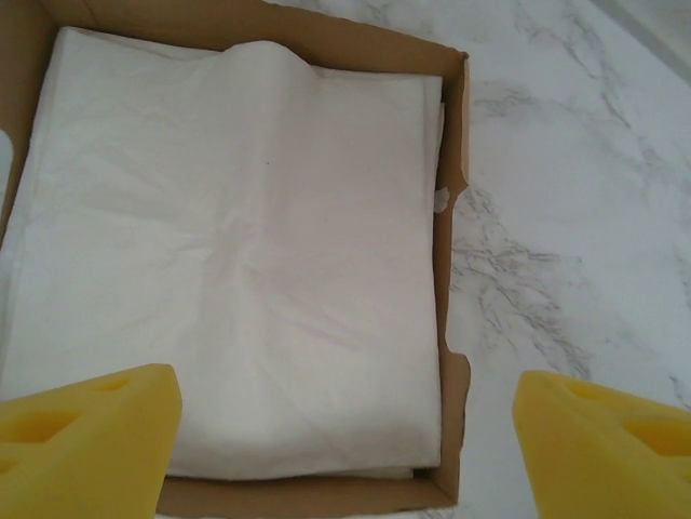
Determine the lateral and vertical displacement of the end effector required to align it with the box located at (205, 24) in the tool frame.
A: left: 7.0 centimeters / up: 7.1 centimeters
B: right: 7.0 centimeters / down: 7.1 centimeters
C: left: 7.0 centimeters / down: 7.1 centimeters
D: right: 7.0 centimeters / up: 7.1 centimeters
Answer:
A
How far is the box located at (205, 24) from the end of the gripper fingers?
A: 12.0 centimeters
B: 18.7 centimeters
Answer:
B
